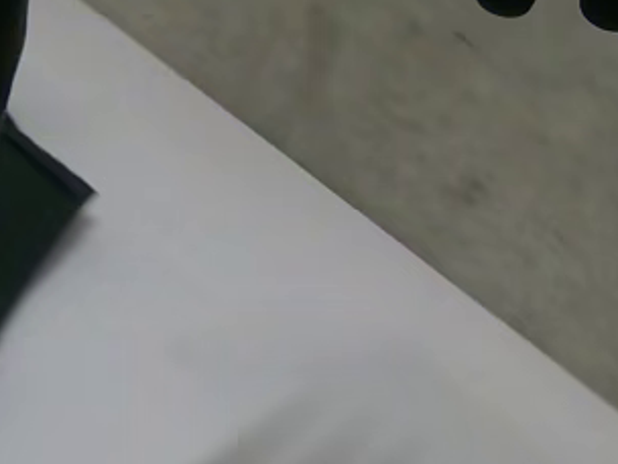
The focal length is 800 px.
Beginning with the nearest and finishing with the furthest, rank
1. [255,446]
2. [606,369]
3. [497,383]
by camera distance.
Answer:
[255,446], [497,383], [606,369]

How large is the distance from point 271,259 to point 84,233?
0.132m

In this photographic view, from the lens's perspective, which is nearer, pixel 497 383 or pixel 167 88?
pixel 497 383

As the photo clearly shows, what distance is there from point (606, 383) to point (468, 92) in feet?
0.862

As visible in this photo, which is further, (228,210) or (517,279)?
(517,279)

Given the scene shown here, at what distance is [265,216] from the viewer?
1.873 feet

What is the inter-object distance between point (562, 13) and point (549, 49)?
0.028 meters

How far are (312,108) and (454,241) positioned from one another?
0.170 meters

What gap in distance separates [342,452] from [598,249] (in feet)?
1.138

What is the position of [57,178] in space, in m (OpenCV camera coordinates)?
(-0.129, -0.027, 0.428)

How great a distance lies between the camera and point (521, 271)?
0.653 metres

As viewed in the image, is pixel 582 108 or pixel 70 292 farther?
pixel 582 108

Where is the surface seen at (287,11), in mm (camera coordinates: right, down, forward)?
(-17, -189, 712)

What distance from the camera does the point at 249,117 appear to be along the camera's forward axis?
739mm

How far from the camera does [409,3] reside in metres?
0.666

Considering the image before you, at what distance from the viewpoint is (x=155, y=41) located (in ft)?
2.525

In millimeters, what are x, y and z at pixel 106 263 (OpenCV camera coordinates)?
(-99, 16, 403)

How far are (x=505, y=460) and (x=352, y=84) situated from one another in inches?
14.38

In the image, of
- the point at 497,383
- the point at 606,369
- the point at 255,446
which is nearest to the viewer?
the point at 255,446

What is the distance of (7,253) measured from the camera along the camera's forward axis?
0.360 meters

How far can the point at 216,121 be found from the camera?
705mm

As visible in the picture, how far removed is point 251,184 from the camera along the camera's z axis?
24.03 inches

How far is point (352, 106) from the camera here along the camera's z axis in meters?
0.697
